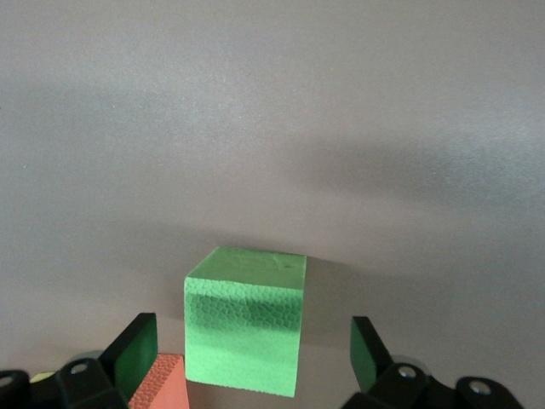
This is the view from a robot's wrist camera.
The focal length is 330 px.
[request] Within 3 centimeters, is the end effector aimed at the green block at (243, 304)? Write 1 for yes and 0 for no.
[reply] 1
